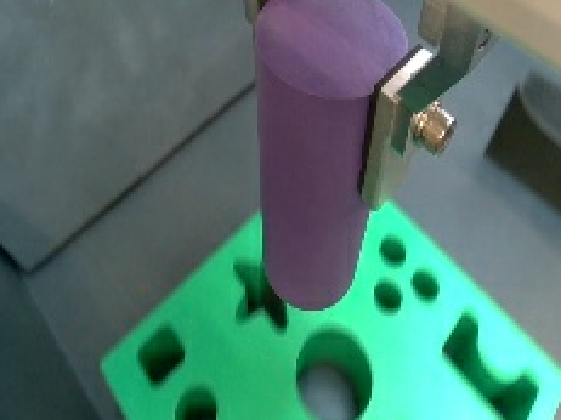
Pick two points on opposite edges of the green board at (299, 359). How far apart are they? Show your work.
Physical span ≈ 31.3 cm
Edges: (105, 359), (550, 359)
Span in the image = 550 − 105 = 445 px
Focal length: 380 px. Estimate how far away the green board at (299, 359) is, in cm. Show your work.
Depth = focal length × physical span ÷ span in the image = 380 × 31.3 ÷ 445 = 26.7 cm
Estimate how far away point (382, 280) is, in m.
0.297
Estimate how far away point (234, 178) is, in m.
0.395
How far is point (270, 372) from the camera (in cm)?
25.6
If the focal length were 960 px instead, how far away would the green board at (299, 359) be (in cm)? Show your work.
Depth = focal length × physical span ÷ span in the image = 960 × 31.3 ÷ 445 = 67.5 cm
